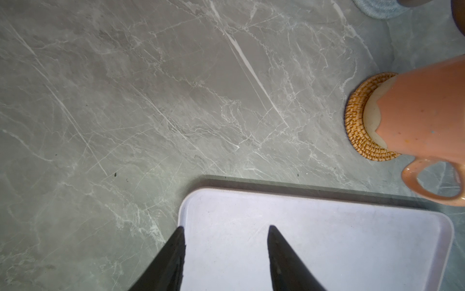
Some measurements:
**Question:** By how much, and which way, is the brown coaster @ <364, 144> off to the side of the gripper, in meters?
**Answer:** 0.180m right.

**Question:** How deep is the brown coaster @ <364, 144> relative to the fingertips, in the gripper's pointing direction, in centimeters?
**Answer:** ~12.8cm.

